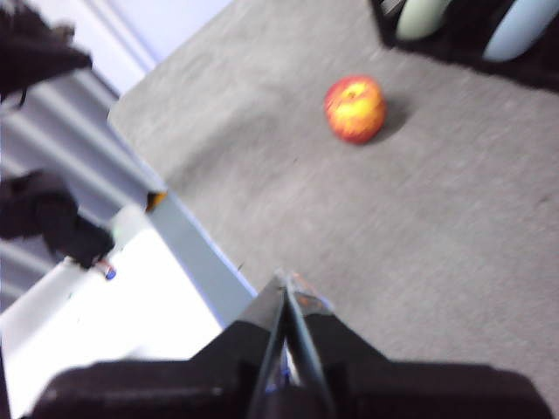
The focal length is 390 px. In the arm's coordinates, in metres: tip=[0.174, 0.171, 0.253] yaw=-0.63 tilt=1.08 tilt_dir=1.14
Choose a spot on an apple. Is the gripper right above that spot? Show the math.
Apple: at (356, 108)
Where the gripper would land: below the picture
Gap right in the picture ≈ 0.021 m
Gap up in the picture ≈ 0.296 m
Picture right, in the arm's axes = (cos(yaw), sin(yaw)) = (cos(-0.63), sin(-0.63)) = (0.808, -0.589)
Picture up, in the arm's axes = (-sin(yaw), cos(yaw)) = (0.589, 0.808)
Move = gap right · picture right + gap up · picture up = 0.021 · (0.808, -0.589) + 0.296 · (0.589, 0.808) = (0.191, 0.227) m
Target = tip + move = (0.174, 0.171) + (0.191, 0.227) = (0.365, 0.398) m
Distance to move = √(0.191² + 0.227²) = 0.297 m
Lined up (within 0.02 m)? 0.297 ≥ 0.02, so no
